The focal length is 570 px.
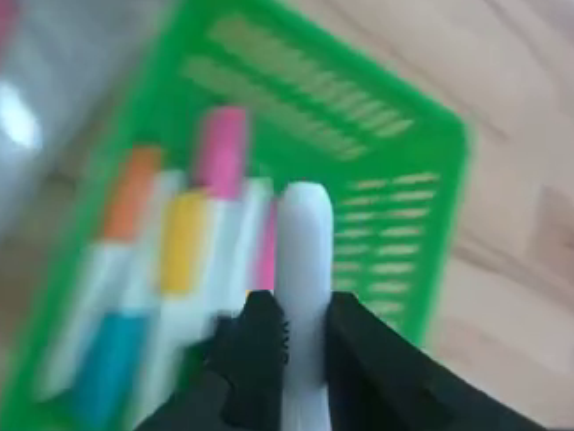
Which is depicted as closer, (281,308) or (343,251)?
(281,308)

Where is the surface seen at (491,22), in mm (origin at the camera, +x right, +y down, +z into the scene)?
(104, -99, 300)

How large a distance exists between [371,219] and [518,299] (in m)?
0.115

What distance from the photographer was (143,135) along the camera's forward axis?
0.638 feet

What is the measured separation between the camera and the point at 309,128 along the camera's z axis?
21.4 cm

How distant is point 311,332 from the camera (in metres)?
0.098

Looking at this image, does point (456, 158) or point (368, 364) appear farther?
point (456, 158)

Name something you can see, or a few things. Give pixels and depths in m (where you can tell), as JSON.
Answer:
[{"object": "purple-and-white marker", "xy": [299, 338], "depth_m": 0.097}, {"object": "green basket", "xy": [264, 249]}]

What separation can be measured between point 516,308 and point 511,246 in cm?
3.0

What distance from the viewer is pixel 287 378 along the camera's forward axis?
0.096 metres

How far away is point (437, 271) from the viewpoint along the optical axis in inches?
7.31

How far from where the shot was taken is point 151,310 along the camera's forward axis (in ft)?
0.599

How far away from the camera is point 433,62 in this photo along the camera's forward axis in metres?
0.277

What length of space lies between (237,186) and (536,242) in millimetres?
177

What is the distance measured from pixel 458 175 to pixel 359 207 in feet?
0.140

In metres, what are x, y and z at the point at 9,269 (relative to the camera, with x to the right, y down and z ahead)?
(-0.088, 0.017, 0.175)

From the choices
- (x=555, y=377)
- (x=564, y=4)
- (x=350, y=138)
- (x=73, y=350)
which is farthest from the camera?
(x=564, y=4)

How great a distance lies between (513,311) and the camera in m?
0.284
